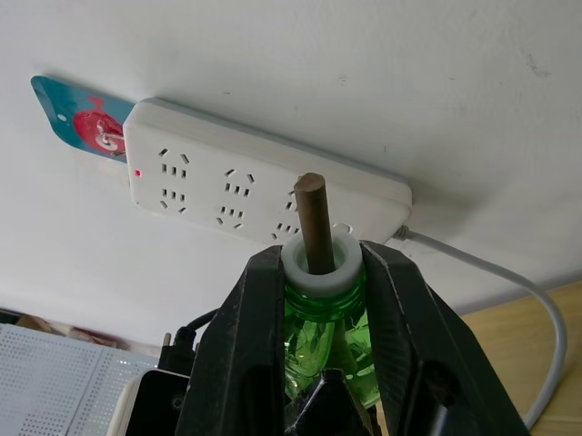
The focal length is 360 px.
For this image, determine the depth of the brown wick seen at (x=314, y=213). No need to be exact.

3 inches.

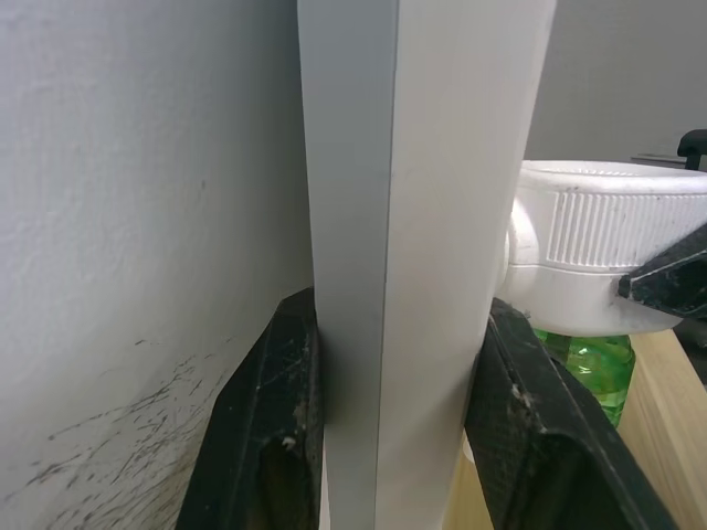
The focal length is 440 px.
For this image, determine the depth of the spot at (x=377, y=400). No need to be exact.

3 inches.

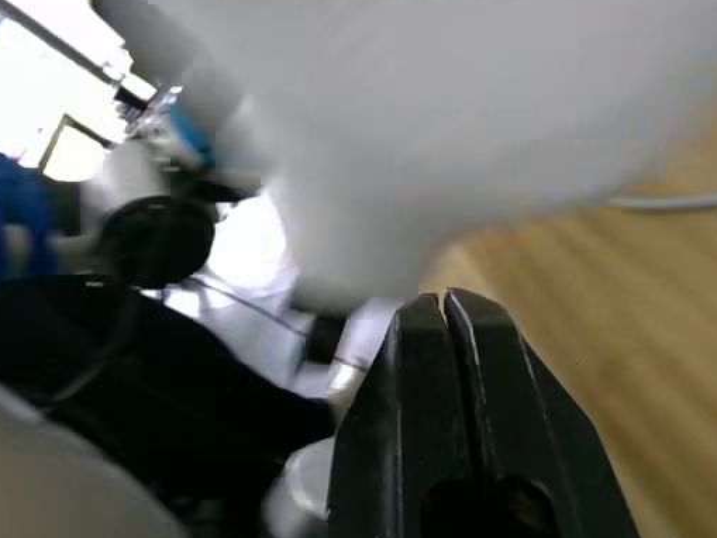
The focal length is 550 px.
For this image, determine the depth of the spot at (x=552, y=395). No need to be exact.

3 inches.

